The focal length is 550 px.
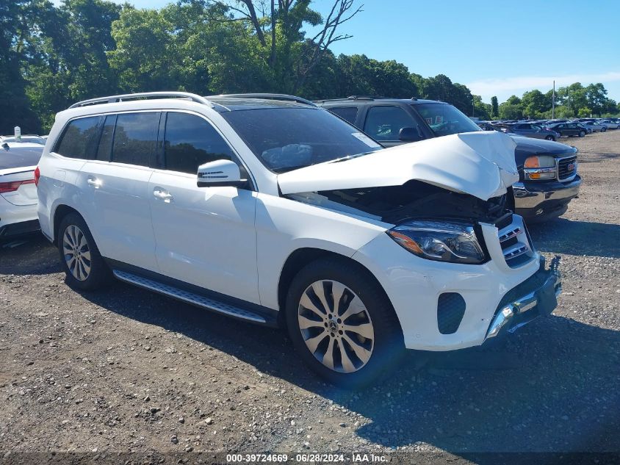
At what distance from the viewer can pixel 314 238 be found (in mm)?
3332

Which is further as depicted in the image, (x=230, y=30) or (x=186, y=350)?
(x=230, y=30)

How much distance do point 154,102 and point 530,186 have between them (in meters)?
4.66

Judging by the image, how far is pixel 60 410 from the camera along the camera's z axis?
132 inches

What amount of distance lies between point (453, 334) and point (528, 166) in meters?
4.55

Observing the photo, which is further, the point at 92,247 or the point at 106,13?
the point at 106,13

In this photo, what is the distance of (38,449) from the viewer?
2.98 metres

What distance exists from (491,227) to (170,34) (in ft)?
104

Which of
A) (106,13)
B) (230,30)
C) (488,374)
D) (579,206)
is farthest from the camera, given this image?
(106,13)

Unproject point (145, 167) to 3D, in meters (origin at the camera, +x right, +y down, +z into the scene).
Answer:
(-1.39, -0.55, 4.60)

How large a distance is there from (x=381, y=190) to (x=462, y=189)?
0.53 m

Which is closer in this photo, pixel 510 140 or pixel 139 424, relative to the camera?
pixel 139 424

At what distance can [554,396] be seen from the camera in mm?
3300

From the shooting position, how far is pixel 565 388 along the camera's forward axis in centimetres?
338

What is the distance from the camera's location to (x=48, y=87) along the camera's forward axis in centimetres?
3836

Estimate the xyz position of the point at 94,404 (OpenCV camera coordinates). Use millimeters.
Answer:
(-1347, 1074, 3407)

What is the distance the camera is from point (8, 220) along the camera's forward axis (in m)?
6.96

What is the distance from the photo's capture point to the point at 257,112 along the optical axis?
440cm

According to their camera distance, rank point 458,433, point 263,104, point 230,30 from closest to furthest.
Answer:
point 458,433
point 263,104
point 230,30

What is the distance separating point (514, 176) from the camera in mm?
3593

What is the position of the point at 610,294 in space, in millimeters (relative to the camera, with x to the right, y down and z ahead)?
(2748, 564, 4979)

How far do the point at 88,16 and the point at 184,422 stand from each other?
47.3 metres

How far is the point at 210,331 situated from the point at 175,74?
96.3 ft
